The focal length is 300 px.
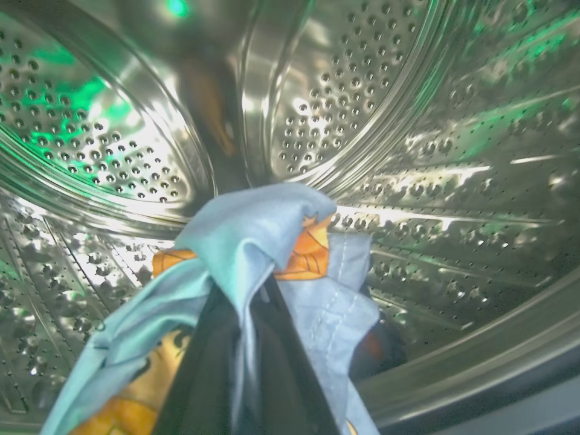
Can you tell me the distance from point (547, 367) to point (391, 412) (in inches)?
2.56

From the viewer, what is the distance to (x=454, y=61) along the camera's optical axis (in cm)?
25.9

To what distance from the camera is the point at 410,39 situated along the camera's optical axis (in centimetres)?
26.4

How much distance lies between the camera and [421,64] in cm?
27.1

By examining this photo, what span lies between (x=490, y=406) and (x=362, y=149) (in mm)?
236

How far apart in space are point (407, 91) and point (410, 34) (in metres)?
0.05

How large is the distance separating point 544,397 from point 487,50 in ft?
0.78

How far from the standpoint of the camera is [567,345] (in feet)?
0.38

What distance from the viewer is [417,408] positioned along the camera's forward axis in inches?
5.50

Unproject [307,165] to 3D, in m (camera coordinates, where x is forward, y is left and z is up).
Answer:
(0.326, -0.017, 0.055)

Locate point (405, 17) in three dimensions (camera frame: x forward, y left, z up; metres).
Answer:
(0.256, -0.097, 0.168)

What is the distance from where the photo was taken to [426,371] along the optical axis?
0.15 meters

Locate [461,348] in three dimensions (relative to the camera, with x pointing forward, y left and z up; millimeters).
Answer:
(151, -80, -62)

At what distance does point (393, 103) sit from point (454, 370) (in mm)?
229

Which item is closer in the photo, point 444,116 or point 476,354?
point 476,354

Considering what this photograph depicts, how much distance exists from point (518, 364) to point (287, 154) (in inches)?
9.43

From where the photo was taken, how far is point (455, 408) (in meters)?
0.13

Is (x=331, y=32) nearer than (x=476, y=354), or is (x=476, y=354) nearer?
(x=476, y=354)

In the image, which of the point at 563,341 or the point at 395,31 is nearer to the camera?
the point at 563,341

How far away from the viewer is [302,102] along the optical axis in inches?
11.35

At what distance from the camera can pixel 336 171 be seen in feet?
1.07
